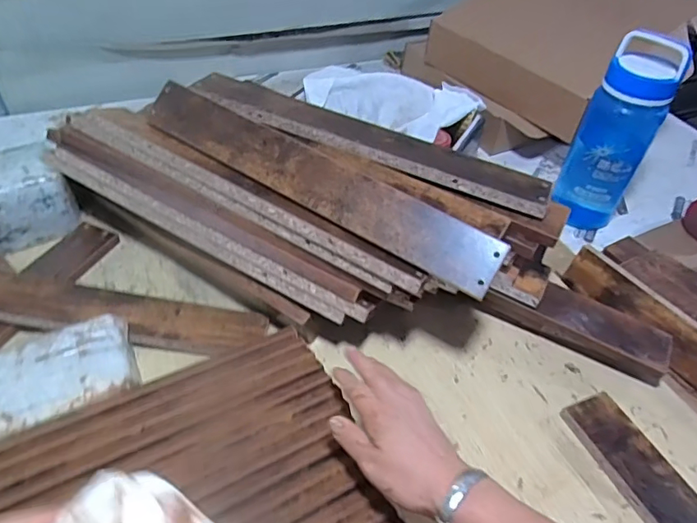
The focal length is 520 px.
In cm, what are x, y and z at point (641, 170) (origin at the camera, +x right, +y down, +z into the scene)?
(57.7, -17.9, 102.5)

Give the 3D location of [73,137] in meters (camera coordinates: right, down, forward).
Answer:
(-0.353, -0.159, 0.662)

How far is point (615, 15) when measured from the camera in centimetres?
93.9

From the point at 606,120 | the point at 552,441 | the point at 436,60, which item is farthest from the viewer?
the point at 436,60

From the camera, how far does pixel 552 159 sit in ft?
3.320

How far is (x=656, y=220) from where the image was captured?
933mm

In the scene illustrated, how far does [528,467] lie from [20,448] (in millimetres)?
490

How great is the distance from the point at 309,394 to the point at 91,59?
823 millimetres

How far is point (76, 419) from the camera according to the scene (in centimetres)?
48.5

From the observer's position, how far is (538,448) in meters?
0.559

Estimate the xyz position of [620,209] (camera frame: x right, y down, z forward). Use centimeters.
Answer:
(48.8, -9.4, 93.4)

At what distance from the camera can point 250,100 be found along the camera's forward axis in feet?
2.179

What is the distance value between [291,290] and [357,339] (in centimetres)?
11.4

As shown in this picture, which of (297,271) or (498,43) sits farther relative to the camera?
(498,43)

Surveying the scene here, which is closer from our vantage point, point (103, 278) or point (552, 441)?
point (552, 441)

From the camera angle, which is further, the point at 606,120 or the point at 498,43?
the point at 498,43

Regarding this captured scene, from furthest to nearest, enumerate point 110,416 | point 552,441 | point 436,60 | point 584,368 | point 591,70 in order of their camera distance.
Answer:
point 436,60, point 591,70, point 584,368, point 552,441, point 110,416

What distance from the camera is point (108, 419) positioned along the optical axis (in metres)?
0.485

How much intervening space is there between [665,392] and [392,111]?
0.568 metres

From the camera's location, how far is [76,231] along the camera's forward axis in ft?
2.339

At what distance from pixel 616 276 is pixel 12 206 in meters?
0.797

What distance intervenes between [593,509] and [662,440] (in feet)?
0.435

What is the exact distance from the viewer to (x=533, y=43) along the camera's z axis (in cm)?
95.9
